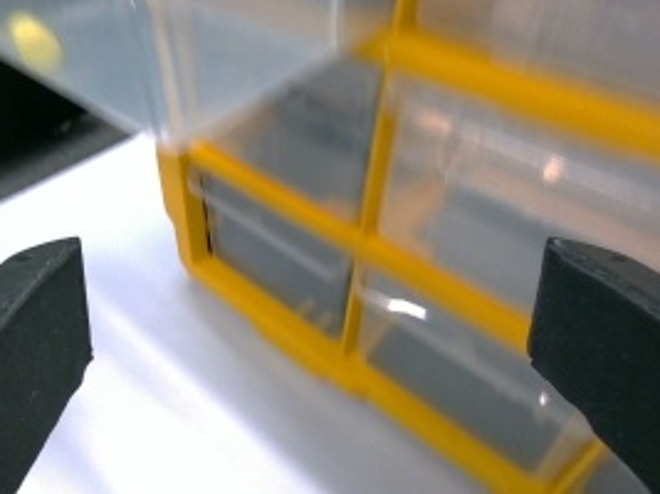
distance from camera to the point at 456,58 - 17.9 cm
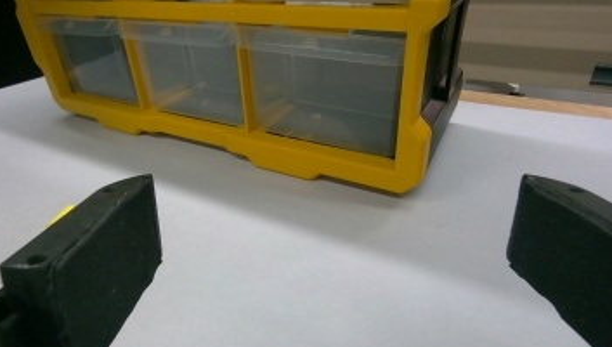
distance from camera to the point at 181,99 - 32.6 cm
